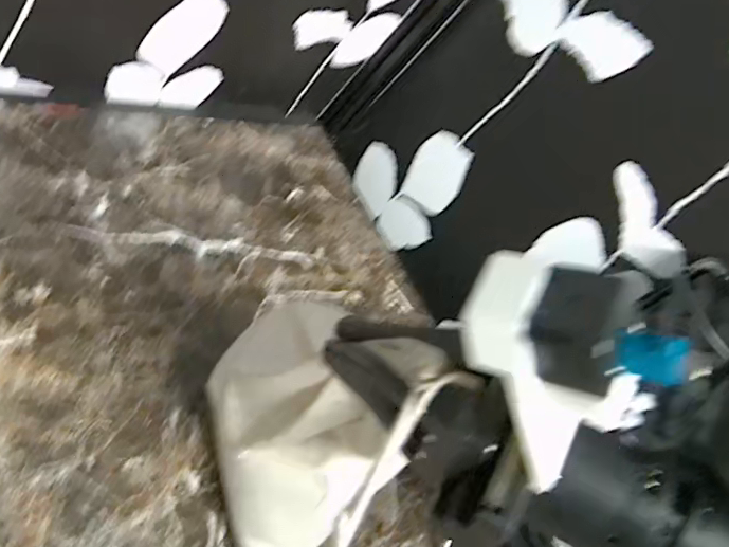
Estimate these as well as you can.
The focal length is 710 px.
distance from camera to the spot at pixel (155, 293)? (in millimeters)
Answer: 551 millimeters
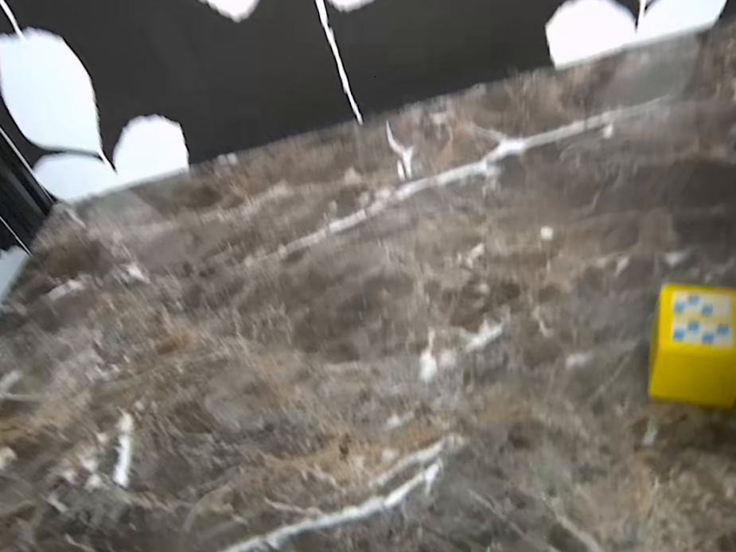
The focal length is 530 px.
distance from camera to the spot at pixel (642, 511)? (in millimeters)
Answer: 174 millimeters
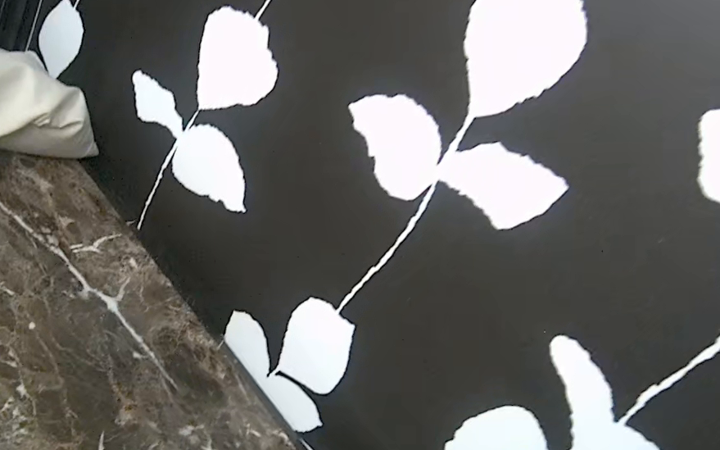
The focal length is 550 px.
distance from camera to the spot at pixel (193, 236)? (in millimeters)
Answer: 603 millimeters
